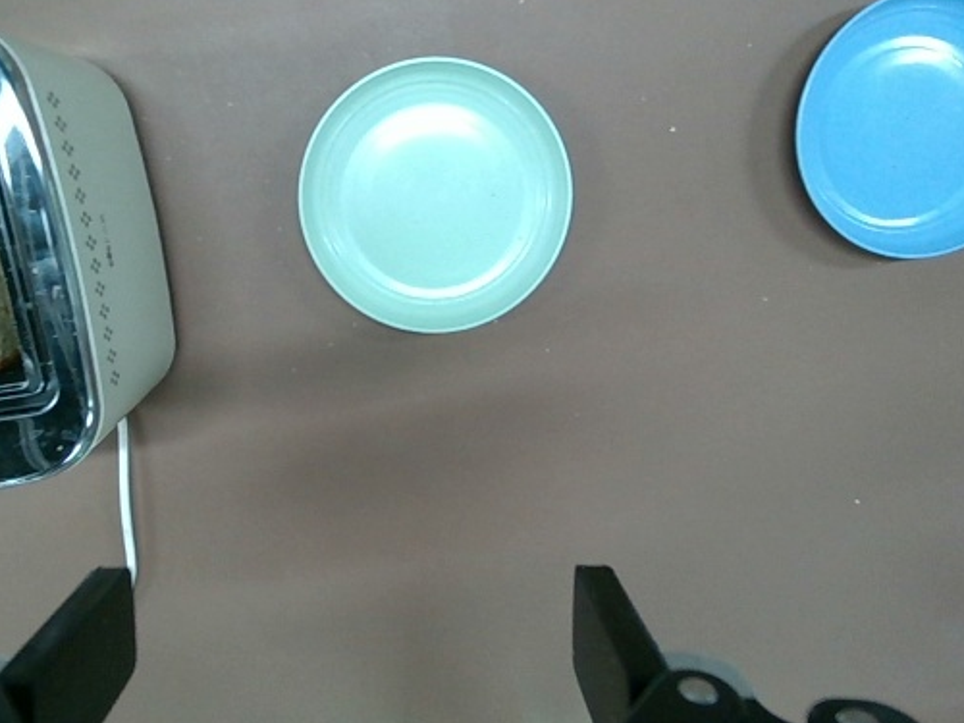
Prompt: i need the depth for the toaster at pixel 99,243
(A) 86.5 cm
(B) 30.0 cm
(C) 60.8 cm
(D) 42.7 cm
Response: D

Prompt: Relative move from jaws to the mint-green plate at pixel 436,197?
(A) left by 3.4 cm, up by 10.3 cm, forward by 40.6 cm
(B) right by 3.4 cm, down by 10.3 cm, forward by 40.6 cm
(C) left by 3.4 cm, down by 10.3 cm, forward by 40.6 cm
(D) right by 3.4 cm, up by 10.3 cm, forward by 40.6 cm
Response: D

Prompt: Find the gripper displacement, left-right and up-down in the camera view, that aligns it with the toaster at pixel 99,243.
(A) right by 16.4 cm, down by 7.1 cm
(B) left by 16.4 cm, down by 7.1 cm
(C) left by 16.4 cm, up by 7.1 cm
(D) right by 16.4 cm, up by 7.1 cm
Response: C

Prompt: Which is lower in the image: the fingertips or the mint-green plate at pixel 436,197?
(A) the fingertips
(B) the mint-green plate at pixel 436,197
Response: A

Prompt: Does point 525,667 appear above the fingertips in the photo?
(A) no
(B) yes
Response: A

